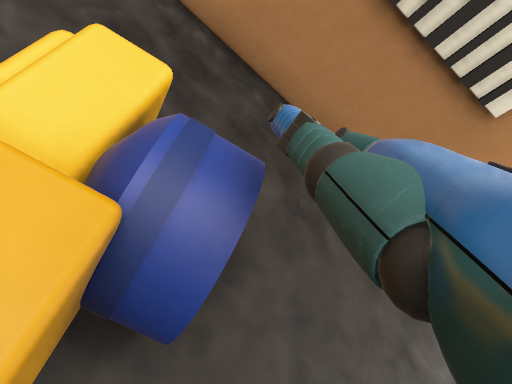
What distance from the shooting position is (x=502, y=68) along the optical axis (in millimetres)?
366

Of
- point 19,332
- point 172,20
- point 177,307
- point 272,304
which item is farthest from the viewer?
point 172,20

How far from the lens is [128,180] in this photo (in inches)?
6.06

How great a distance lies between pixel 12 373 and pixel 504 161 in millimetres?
485

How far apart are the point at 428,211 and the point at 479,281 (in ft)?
0.078

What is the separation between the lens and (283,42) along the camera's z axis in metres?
0.417

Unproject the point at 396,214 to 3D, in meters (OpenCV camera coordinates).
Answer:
(0.031, 0.005, 0.086)

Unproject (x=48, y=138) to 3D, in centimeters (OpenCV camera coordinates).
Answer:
(-9.4, -2.4, 17.4)

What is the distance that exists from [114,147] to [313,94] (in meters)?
0.310

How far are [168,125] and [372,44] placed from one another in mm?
297

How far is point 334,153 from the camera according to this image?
116 millimetres

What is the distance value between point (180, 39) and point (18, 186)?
307 mm

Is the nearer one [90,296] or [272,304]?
[90,296]

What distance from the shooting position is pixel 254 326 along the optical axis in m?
0.283

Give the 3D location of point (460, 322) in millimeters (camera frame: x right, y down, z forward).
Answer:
(34, 22, 64)

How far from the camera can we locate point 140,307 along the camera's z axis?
164 mm

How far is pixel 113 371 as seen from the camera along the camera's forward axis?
211mm

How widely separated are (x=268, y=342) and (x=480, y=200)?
241 millimetres

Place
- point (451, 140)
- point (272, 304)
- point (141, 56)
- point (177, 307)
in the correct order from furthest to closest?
point (451, 140)
point (272, 304)
point (141, 56)
point (177, 307)

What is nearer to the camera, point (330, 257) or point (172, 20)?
point (330, 257)

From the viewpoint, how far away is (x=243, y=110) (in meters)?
0.404

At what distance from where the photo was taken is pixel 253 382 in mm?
261

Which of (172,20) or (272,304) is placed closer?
(272,304)
